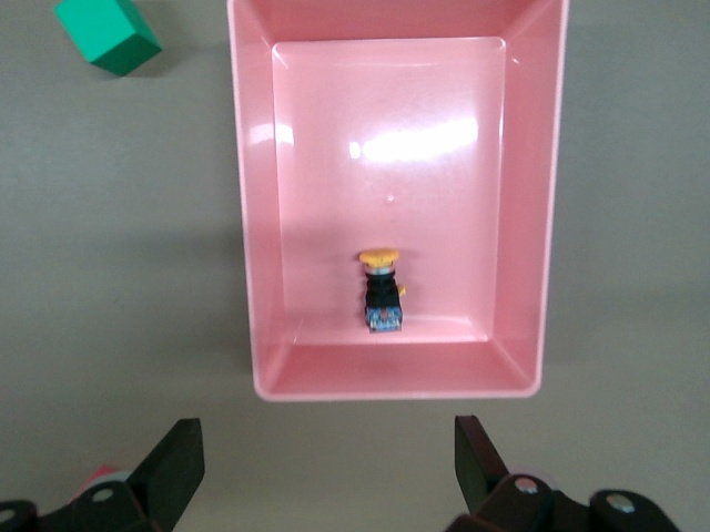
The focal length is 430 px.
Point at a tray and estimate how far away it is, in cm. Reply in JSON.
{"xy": [253, 222], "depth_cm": 35.1}
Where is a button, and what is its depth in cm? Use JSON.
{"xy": [381, 290], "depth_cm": 41.5}
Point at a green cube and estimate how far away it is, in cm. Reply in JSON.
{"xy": [108, 33], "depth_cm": 34.8}
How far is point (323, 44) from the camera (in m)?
0.396
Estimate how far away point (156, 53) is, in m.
0.398
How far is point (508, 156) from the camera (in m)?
0.399
